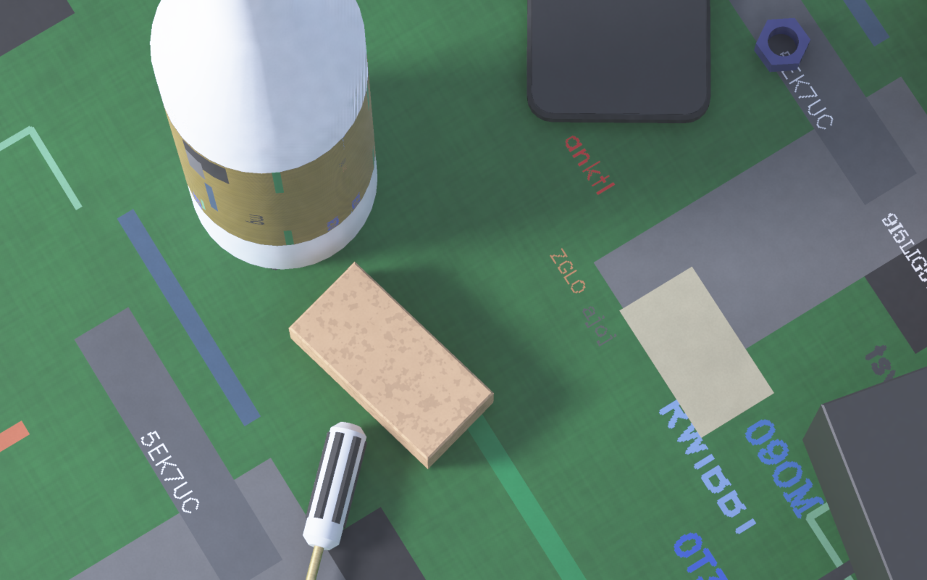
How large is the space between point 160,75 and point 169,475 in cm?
21.9

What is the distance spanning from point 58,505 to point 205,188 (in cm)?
15.4

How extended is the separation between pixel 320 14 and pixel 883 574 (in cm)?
31.1

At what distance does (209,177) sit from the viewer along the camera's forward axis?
128.8 centimetres

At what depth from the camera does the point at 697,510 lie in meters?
1.38

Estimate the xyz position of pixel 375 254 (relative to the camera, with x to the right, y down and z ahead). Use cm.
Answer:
(-3.5, -1.4, 140.4)

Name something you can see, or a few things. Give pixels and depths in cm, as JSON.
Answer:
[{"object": "box", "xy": [391, 365], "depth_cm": 137.3}, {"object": "nut", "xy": [787, 30], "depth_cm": 141.9}]

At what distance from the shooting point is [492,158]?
1413 mm

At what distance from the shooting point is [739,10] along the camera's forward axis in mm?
1428

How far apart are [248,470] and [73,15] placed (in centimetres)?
20.3

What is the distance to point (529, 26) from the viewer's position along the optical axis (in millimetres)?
1418

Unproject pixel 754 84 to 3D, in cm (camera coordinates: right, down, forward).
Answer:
(11.9, -8.4, 142.1)

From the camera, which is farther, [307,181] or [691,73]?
[691,73]

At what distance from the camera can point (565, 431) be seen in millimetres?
1388

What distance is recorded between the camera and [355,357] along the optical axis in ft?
4.51

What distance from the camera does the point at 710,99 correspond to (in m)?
1.41

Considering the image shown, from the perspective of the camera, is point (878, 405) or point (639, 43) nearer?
point (878, 405)
